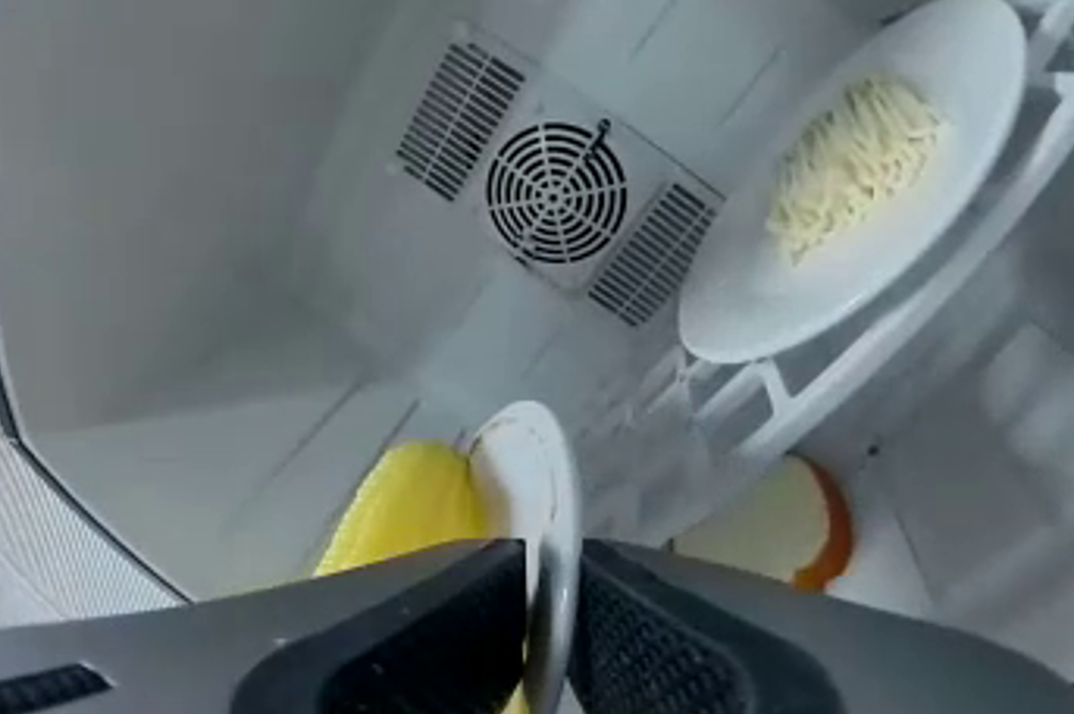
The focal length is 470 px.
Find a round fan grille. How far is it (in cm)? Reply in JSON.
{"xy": [562, 186], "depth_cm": 24.8}
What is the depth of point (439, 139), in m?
0.26
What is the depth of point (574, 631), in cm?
9.7
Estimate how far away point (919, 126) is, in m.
0.10
